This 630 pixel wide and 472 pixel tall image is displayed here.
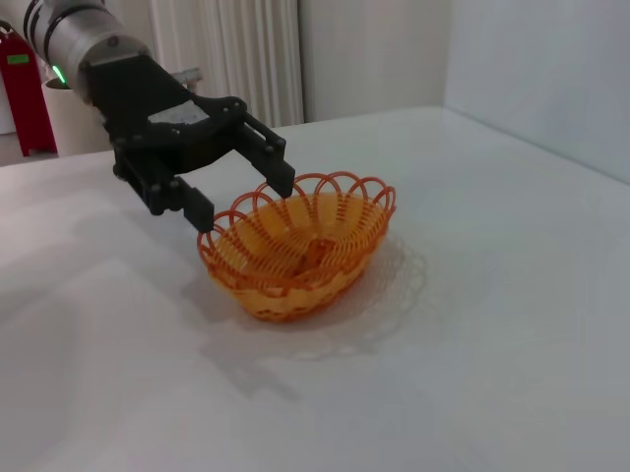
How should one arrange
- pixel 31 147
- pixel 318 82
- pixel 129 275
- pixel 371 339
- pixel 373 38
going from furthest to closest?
pixel 31 147, pixel 318 82, pixel 373 38, pixel 129 275, pixel 371 339

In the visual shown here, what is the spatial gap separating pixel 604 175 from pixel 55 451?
0.522m

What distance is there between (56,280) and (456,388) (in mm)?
299

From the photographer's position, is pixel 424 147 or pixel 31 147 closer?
pixel 424 147

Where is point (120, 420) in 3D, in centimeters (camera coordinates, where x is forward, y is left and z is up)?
(30.8, 10.3, -9.4)

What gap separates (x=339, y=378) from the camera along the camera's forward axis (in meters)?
0.329

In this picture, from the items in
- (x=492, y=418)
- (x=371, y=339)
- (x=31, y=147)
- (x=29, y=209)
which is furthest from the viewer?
(x=31, y=147)

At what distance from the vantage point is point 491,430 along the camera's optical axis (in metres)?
0.291

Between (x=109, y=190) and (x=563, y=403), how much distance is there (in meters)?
0.471

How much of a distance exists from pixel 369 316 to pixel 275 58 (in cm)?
128.5

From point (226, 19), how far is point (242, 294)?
1.247 m

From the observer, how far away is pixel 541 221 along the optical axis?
49.4 centimetres

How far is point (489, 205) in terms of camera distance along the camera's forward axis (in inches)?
20.87

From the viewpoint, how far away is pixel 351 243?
0.420 metres

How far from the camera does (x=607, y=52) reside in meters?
0.551

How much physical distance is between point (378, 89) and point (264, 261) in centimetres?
82.8

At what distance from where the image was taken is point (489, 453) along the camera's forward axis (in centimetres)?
27.7

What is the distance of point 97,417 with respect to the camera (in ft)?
1.019

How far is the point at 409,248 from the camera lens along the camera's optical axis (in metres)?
0.463

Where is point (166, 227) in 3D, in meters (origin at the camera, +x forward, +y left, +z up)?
(0.518, 0.134, 0.008)

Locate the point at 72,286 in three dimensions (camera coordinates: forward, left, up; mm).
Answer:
(433, 179, -36)

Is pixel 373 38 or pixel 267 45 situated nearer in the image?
pixel 373 38

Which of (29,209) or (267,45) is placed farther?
(267,45)
